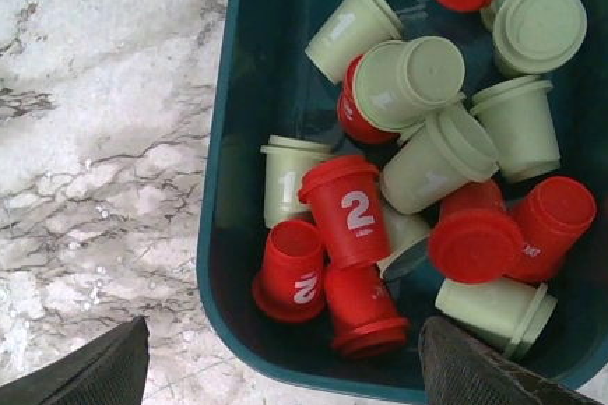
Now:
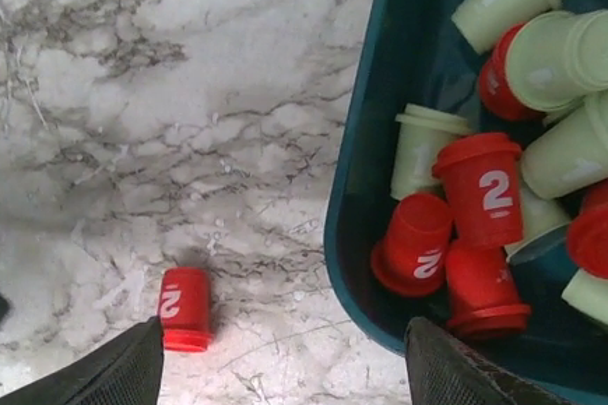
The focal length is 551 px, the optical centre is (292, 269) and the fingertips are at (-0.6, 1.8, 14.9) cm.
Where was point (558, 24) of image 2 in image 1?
[392, 51]
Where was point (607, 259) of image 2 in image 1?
[466, 264]
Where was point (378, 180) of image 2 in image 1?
[250, 212]
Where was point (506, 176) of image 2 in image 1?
[366, 196]
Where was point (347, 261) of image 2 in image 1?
[224, 294]
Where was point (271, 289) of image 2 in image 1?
[160, 332]
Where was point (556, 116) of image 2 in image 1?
[407, 136]
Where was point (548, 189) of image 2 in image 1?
[407, 204]
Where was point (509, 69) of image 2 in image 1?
[357, 95]
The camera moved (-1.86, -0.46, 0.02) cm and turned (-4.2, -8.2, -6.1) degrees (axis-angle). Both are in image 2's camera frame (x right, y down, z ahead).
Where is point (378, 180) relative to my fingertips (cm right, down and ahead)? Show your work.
Match in image 1: (250, 212)
Lens distortion: small
Corrected for the turn = (250, 212) rotated by (4.2, 8.2, 6.1) degrees = (337, 171)
Parallax in x = 337 − 378 = -41 px
Pixels from centre = 337 − 292 = 45 px
Depth = (focal length × move right − pixels from centre × move ahead) ÷ parallax = (551 × (-1.86) − 45 × 0.02) ÷ (-41) = (-1024.86 − 0.9) ÷ (-41) = -1025.76 ÷ (-41) = 25.0 cm
Right of the camera = (x − centre x) × depth ÷ focal length = (378 − 292) × 25.0 ÷ 551 = 3.9 cm
Down from the camera = (y − centre y) × depth ÷ focal length = (180 − 269) × 25.0 ÷ 551 = -4.0 cm
From the fingertips = (right, down, depth) − fingertips = (3.9, -4.0, 25.0) − (-0.6, 1.8, 14.9) = (4.5, -5.8, 10.1) cm
Would closing now pinch that exact spot? no
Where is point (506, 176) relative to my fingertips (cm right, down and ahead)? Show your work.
Match in image 1: (366, 196)
Lens distortion: small
Corrected for the turn = (366, 196) rotated by (4.2, 8.2, 6.1) degrees = (460, 164)
Parallax in x = 460 − 506 = -46 px
Pixels from centre = 460 − 292 = 168 px
Depth = (focal length × move right − pixels from centre × move ahead) ÷ parallax = (551 × (-1.86) − 168 × 0.02) ÷ (-46) = (-1024.86 − 3.36) ÷ (-46) = -1028.22 ÷ (-46) = 22.4 cm
Right of the camera = (x − centre x) × depth ÷ focal length = (506 − 292) × 22.4 ÷ 551 = 8.7 cm
Down from the camera = (y − centre y) × depth ÷ focal length = (176 − 269) × 22.4 ÷ 551 = -3.8 cm
From the fingertips = (right, down, depth) − fingertips = (8.7, -3.8, 22.4) − (-0.6, 1.8, 14.9) = (9.3, -5.6, 7.5) cm
Would closing now pinch that exact spot? no
